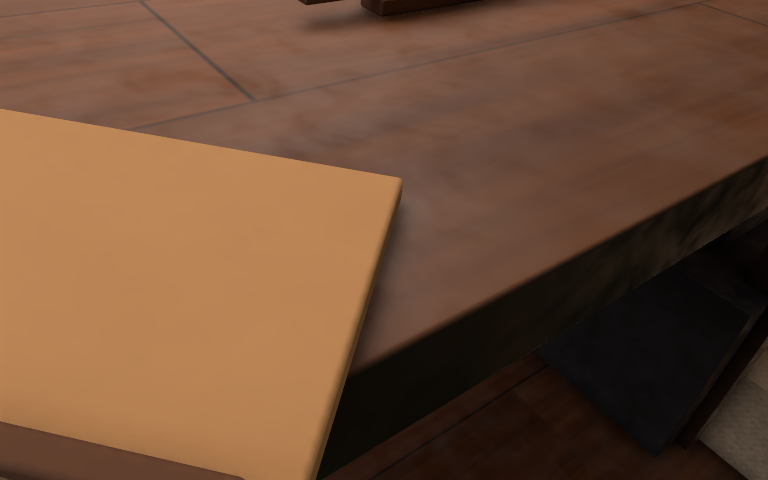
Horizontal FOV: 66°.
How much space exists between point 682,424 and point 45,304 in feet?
3.456

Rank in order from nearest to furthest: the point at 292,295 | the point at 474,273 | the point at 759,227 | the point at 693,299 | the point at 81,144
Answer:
the point at 292,295, the point at 474,273, the point at 81,144, the point at 693,299, the point at 759,227

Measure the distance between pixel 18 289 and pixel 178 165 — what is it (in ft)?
0.221

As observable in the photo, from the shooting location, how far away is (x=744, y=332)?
83.2 cm

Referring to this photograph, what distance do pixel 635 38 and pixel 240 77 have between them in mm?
251

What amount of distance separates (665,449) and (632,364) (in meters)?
0.178

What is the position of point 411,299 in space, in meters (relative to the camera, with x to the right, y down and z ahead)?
(0.008, 0.018, 0.174)

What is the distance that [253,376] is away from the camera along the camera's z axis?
0.445ft

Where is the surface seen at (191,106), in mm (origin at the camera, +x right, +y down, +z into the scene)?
(-84, -58, 256)

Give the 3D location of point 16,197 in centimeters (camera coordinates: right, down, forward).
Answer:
(-11.3, -1.3, 18.0)

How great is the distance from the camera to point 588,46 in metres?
0.355

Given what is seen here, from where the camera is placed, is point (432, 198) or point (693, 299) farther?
point (693, 299)

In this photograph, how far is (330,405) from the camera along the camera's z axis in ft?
0.433

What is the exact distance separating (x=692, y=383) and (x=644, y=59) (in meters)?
0.713

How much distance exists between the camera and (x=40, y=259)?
0.525 feet

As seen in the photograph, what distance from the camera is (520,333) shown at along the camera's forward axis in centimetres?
20.3

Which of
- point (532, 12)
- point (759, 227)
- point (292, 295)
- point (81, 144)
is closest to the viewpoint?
point (292, 295)

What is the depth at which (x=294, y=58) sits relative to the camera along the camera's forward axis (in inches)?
12.03

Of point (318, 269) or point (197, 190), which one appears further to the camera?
point (197, 190)

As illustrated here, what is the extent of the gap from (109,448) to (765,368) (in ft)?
3.532

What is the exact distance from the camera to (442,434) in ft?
3.310

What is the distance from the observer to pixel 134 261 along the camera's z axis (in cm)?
16.2

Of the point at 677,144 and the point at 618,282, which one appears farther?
the point at 677,144
